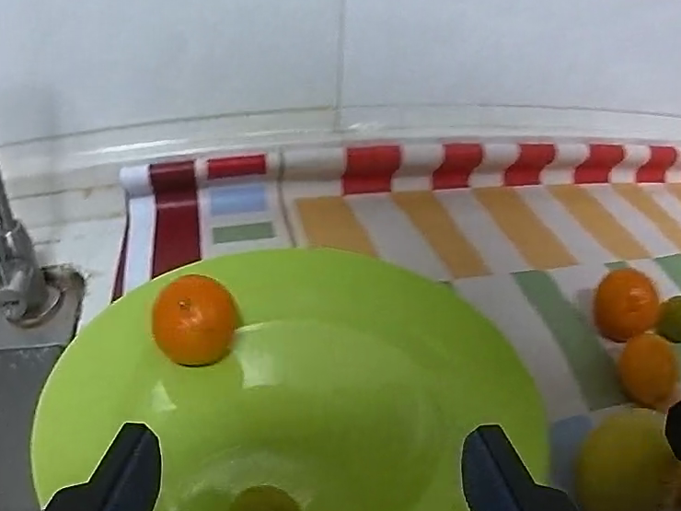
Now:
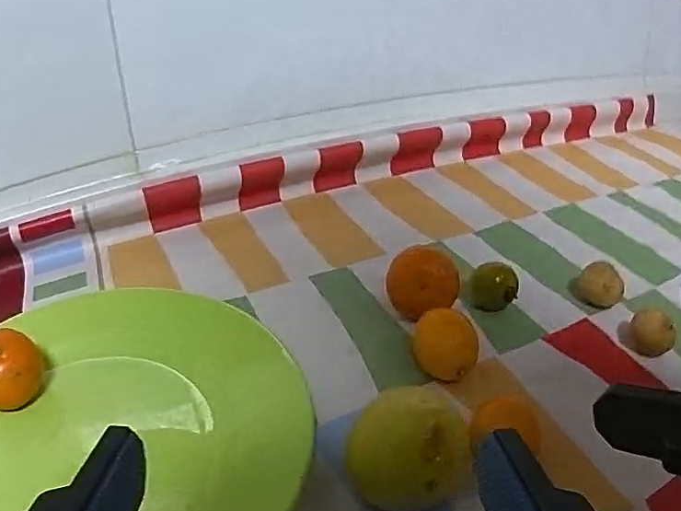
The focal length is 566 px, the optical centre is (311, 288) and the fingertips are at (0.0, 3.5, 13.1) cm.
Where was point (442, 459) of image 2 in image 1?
[673, 483]
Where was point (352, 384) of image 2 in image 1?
[561, 393]
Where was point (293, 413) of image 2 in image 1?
[522, 415]
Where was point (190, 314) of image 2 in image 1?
[411, 293]
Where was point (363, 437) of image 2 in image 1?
[603, 453]
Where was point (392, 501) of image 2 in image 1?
out of view
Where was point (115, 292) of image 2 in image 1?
[313, 251]
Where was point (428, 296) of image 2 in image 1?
[634, 319]
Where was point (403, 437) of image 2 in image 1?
[642, 458]
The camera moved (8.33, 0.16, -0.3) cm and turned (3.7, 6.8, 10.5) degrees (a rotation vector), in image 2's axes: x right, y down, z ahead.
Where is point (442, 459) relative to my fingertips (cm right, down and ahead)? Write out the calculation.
Same point in image 1: (673, 483)
Lens distortion: too large to triangulate
Depth ≈ 19.0 cm
Right of the camera ≈ 4.6 cm
Down from the camera ≈ 6.0 cm
Offset = (right, down, depth) - fingertips = (4.6, 6.0, 19.0) - (0.0, 3.5, 13.1) = (4.6, 2.5, 5.9) cm
Is that point where the fingertips would close? no
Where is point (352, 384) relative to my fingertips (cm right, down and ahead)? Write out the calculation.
Same point in image 1: (561, 393)
Lens distortion: too large to triangulate
Depth ≈ 27.6 cm
Right of the camera = (x - centre x) * depth / focal length = (352 - 311) * 27.6 / 566 = 2.0 cm
Down from the camera = (y - centre y) * depth / focal length = (384 - 288) * 27.6 / 566 = 4.7 cm
Offset = (right, down, depth) - fingertips = (2.0, 4.7, 27.6) - (0.0, 3.5, 13.1) = (2.0, 1.2, 14.5) cm
Is that point where the fingertips would close? no
